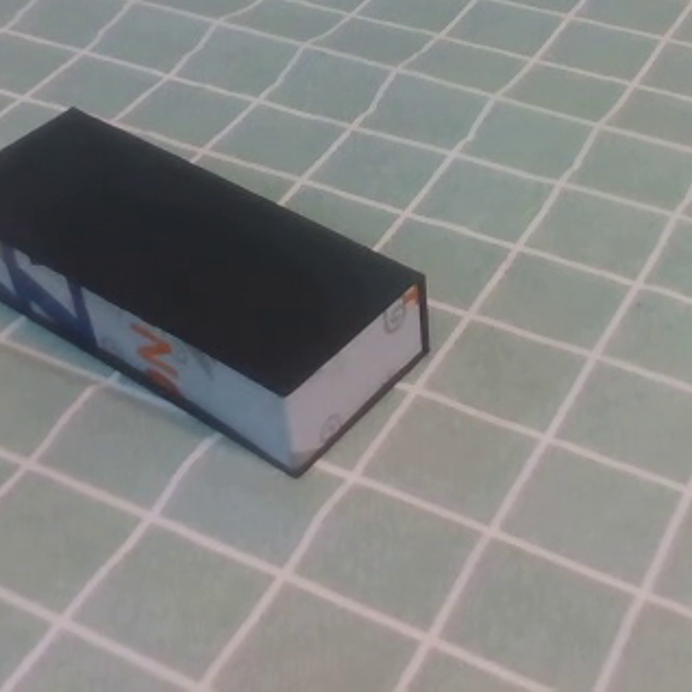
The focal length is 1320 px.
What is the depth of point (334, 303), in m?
0.44
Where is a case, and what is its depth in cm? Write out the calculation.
Position in the image: (179, 288)
Edge pixels: (119, 370), (231, 183)
Apparent span = sqrt((231 - 119)^2 + (370 - 183)^2) = 218 px
Actual span: about 7.6 cm
Depth = focal length * actual span / apparent span = 1320 * 7.6 / 218 = 46.0 cm
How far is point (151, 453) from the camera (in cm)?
44.1
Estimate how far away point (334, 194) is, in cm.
54.9
